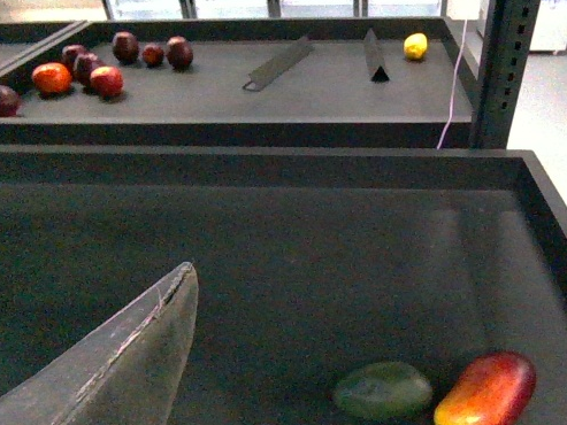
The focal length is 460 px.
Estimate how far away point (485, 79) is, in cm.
75.8
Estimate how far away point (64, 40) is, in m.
1.346
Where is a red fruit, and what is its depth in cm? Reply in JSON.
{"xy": [491, 393], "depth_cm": 43.5}
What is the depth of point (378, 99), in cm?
112.9
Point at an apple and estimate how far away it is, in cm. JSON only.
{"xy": [125, 48], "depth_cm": 133.3}
